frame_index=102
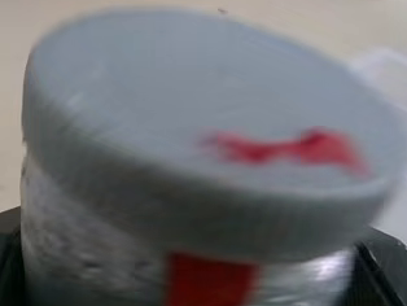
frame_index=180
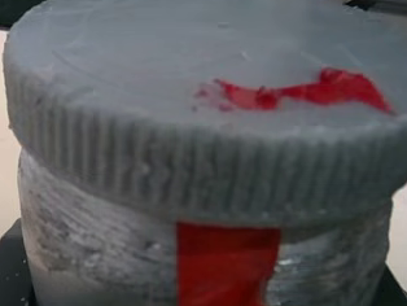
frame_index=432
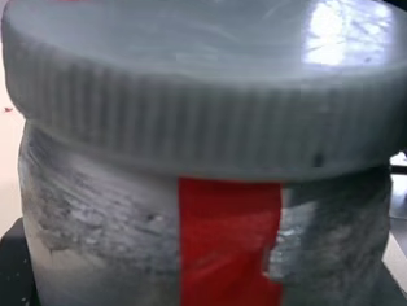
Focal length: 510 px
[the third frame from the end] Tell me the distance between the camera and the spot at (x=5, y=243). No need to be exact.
~7 centimeters
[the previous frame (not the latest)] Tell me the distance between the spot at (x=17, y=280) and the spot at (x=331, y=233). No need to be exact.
~4 centimeters
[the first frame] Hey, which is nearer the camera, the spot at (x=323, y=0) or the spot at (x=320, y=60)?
the spot at (x=320, y=60)
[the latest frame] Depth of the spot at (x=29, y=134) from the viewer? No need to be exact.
~6 centimeters
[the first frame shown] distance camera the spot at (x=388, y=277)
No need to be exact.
~7 centimeters
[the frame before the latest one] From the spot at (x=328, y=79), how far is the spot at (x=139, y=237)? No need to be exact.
~3 centimeters
